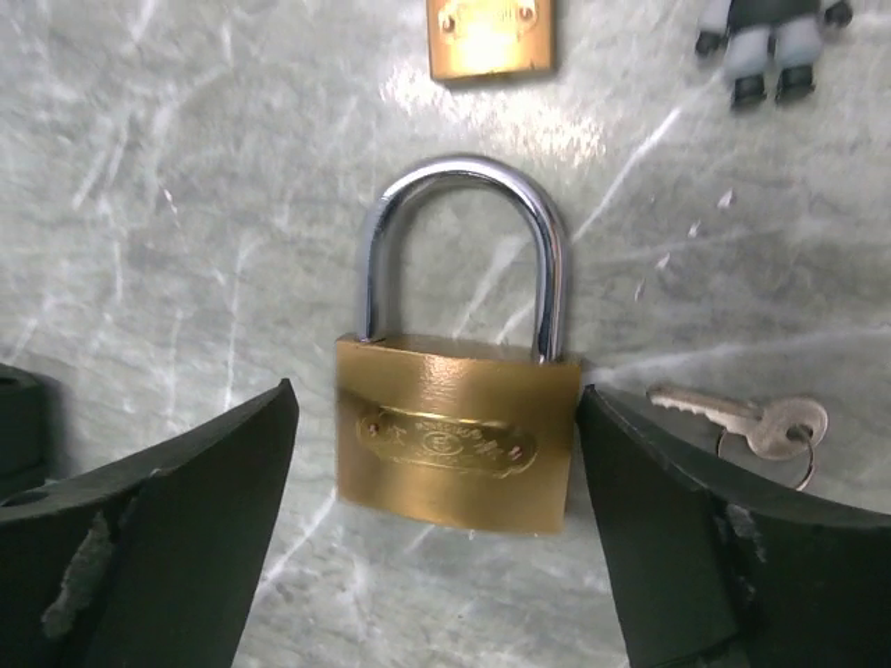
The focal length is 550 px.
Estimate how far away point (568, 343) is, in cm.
15.0
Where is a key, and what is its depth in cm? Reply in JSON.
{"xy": [777, 430], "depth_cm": 13.9}
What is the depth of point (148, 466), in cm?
8.8
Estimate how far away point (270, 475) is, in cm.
12.9
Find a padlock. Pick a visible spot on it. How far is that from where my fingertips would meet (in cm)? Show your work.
Where the fingertips would meet: pixel (435, 399), depth: about 14.9 cm
Padlock: pixel (455, 432), depth: about 14.3 cm
Forward = object depth - fingertip depth = 14.3 - 14.9 = -0.6 cm
Right of the fingertips: about 0.5 cm
Down from the fingertips: about 0.8 cm
Straight-line distance = sqrt(forward^2 + right^2 + down^2) = sqrt((-0.6)^2 + 0.5^2 + 0.8^2) = 1.1 cm
